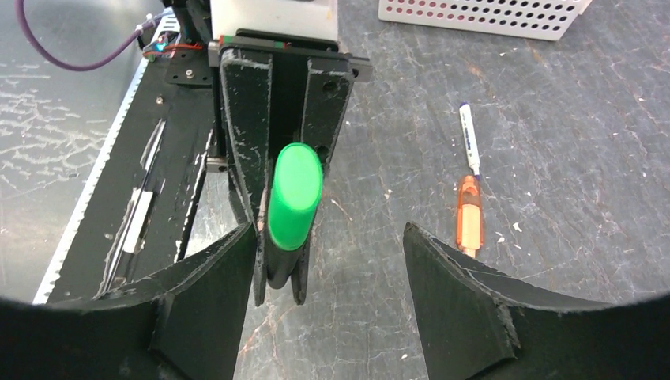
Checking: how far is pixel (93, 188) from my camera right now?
381 mm.
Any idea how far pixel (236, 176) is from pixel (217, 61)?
65 mm.
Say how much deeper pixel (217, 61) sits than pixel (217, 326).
59 mm.
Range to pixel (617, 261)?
351 mm.
